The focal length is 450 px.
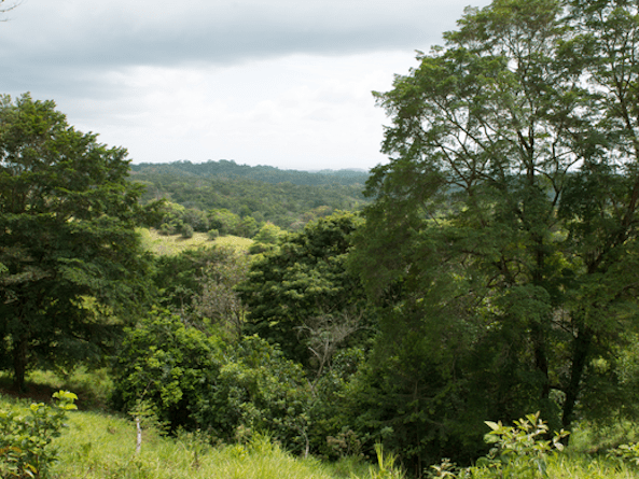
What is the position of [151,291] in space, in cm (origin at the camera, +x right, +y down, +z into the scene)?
(-614, 190, 1692)

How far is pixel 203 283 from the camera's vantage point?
2370 cm

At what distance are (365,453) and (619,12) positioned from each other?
39.0 ft

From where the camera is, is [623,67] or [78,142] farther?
[78,142]

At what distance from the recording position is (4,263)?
13888 mm

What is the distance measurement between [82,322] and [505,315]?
13473mm

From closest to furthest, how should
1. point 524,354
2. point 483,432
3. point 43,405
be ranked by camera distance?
point 43,405, point 483,432, point 524,354

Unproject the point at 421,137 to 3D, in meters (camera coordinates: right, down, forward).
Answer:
(2.65, -2.64, 11.44)

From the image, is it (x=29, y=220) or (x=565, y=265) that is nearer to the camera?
(x=565, y=265)

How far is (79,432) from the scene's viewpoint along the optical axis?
8269 millimetres

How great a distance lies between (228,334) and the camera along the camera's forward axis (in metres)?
17.2

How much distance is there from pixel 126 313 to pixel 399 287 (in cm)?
946

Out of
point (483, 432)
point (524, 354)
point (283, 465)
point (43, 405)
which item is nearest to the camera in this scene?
point (43, 405)

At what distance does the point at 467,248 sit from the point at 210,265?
2165cm

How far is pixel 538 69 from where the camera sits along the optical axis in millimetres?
11054

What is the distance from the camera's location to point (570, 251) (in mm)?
10683

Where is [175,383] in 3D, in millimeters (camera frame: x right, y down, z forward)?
(-3672, 3698, 11747)

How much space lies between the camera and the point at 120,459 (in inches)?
172

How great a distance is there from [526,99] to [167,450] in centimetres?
1058

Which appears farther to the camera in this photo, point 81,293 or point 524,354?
point 81,293

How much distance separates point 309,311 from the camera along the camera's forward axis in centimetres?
1823

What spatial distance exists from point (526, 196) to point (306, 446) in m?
7.45

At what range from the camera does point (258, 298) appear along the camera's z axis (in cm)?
1995
